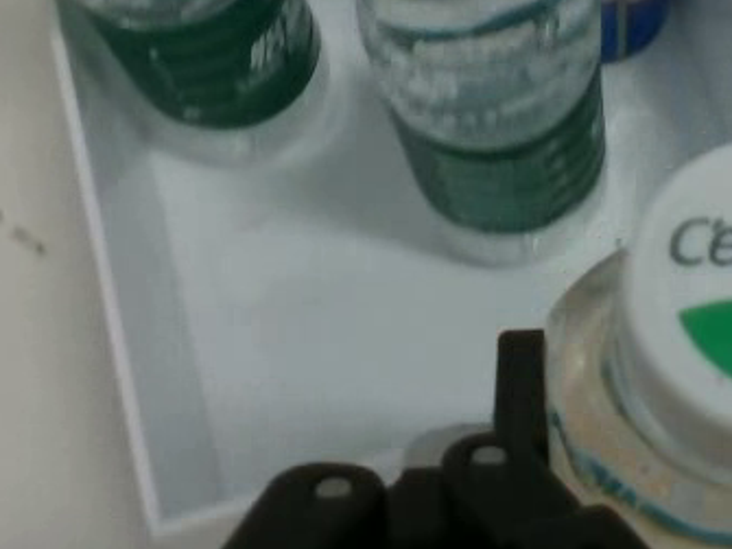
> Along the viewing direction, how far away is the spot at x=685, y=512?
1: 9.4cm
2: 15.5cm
2
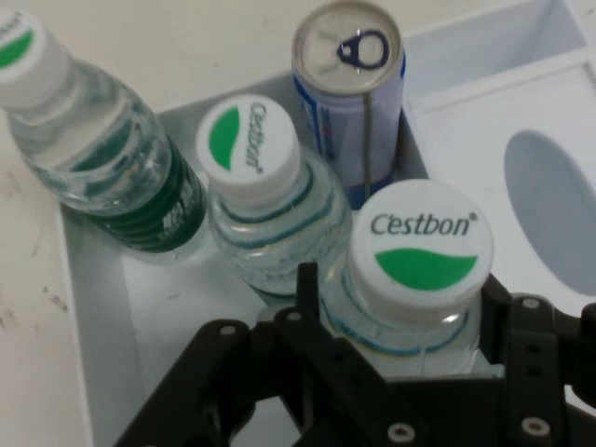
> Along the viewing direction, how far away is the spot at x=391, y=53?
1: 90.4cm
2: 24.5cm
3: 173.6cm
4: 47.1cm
2
